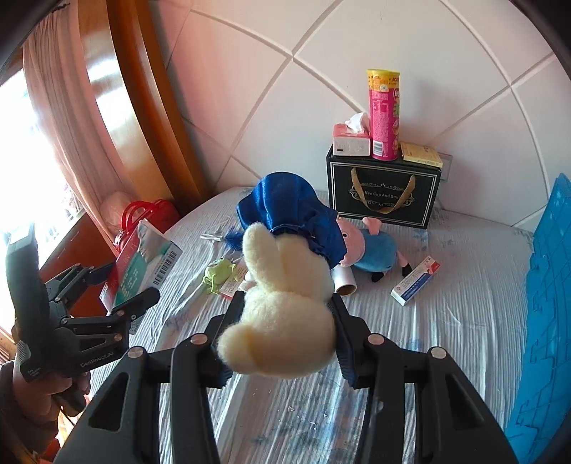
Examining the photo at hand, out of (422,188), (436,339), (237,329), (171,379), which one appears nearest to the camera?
(171,379)

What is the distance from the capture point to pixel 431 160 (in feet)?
1.302

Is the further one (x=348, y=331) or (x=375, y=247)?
(x=375, y=247)

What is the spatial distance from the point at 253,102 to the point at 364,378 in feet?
2.314

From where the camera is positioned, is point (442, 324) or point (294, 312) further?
point (442, 324)

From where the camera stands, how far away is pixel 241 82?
0.527 meters

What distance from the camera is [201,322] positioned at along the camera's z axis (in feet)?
1.452

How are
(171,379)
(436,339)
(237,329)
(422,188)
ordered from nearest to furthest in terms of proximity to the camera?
(171,379)
(237,329)
(436,339)
(422,188)

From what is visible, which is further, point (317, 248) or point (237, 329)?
point (317, 248)

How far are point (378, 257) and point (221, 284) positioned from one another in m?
0.342

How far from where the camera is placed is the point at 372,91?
0.342 m

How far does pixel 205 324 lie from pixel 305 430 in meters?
0.302

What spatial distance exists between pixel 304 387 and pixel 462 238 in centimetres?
54.4

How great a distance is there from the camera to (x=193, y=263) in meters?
0.576

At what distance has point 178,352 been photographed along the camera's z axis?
67 millimetres

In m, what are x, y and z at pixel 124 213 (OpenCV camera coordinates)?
(-0.638, -0.114, 0.700)

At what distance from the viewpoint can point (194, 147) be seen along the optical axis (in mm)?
787

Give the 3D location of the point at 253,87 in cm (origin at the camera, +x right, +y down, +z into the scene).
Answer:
(-9.2, -45.7, 53.1)

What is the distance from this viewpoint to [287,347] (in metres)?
0.072

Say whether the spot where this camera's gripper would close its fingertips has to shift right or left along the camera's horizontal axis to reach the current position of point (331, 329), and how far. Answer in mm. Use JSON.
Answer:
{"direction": "right", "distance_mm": 18}

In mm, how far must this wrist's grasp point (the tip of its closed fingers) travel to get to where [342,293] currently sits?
333

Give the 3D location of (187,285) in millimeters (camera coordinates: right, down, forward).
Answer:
(-249, 112, 520)

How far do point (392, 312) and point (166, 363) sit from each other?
0.420 meters

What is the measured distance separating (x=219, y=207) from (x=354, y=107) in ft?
1.787

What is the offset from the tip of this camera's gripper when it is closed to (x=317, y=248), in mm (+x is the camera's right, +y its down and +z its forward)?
(15, -33, -22)

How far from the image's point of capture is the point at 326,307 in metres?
0.093

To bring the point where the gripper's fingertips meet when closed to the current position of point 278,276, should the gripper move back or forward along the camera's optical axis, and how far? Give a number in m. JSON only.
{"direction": "back", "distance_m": 0.039}
